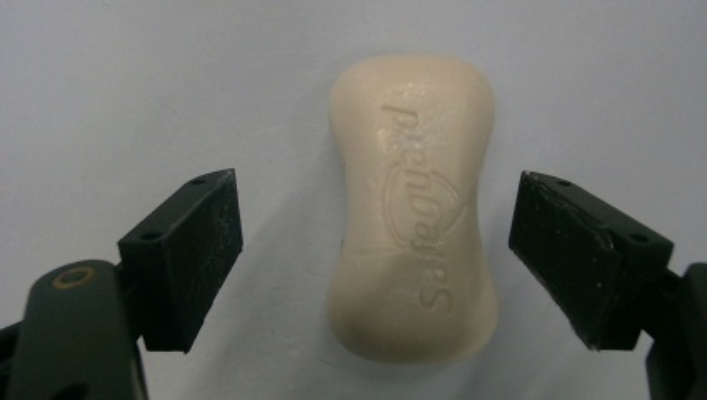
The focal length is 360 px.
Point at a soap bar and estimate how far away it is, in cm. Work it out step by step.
Pixel: (411, 300)
Opposite edges: (411, 55), (411, 362)
Apparent size = 362 − 55 = 307 px
True size ≈ 8.8 cm
Depth = focal length × true size / apparent size = 360 × 8.8 / 307 = 10.3 cm
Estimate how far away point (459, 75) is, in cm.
10.3
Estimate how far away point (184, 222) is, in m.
0.076
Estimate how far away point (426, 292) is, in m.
0.098
